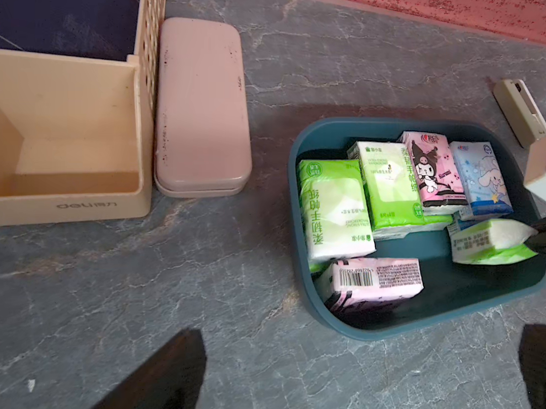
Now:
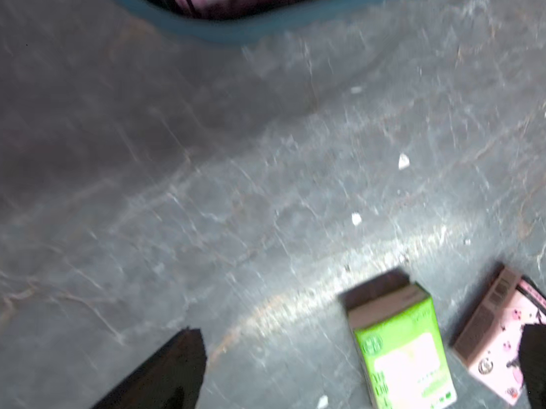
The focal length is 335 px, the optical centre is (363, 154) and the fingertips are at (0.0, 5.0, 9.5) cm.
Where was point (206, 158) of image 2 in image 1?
out of view
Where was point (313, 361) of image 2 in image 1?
out of view
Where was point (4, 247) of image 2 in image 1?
out of view
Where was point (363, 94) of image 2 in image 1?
[420, 376]
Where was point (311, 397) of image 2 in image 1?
out of view
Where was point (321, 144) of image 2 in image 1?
out of view
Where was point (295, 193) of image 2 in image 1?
out of view
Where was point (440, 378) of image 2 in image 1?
out of view
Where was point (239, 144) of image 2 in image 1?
out of view
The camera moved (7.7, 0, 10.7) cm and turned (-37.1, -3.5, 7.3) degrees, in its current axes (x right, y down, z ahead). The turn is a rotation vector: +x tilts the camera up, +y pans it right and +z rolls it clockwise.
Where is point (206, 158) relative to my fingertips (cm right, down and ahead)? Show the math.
Match in image 1: out of view, so can't triangulate
Estimated depth ≈ 19.1 cm
Right of the camera = (x - centre x) * depth / focal length = (206 - 363) * 19.1 / 335 = -9.0 cm
Down from the camera = (y - centre y) * depth / focal length = (158 - 154) * 19.1 / 335 = 0.2 cm
From the fingertips = (right, down, depth) - fingertips = (-9.0, 0.2, 19.1) - (0.0, 5.0, 9.5) = (-9.0, -4.8, 9.6) cm
Would closing now pinch that exact spot? no
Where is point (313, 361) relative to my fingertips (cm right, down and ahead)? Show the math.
Match in image 1: out of view, so can't triangulate
Estimated depth ≈ 21.7 cm
Right of the camera ≈ -3.2 cm
Down from the camera ≈ 12.6 cm
From the fingertips = (right, down, depth) - fingertips = (-3.2, 12.6, 21.7) - (0.0, 5.0, 9.5) = (-3.2, 7.6, 12.2) cm
Would closing now pinch that exact spot? no
